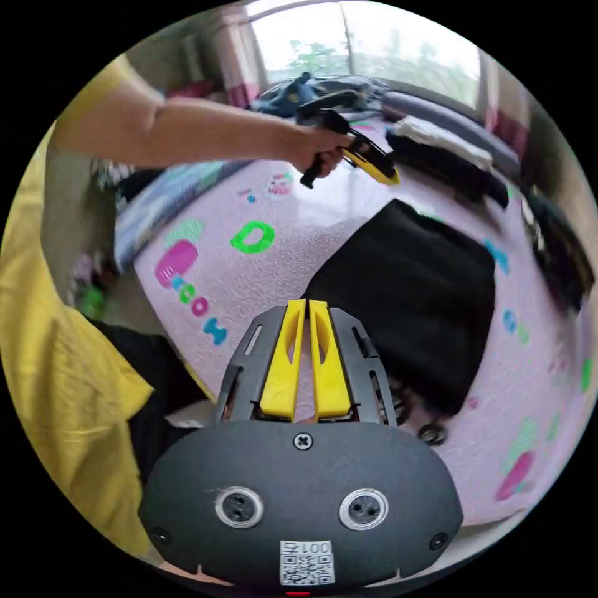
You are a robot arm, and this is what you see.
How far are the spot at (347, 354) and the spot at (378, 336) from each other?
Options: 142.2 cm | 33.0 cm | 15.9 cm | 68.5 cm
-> 15.9 cm
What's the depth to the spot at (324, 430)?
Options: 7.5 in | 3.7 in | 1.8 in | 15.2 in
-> 1.8 in
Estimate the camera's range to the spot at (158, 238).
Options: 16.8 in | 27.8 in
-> 16.8 in
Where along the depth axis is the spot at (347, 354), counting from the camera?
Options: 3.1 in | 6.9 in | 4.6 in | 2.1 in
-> 3.1 in
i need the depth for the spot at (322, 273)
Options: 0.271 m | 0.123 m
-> 0.271 m
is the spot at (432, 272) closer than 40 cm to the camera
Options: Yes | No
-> Yes
